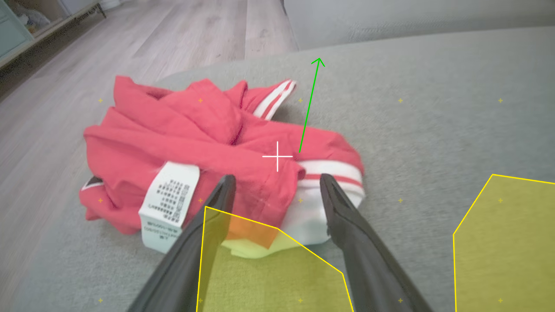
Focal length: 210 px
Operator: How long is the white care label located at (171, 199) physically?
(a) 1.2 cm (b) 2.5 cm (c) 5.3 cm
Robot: (c)
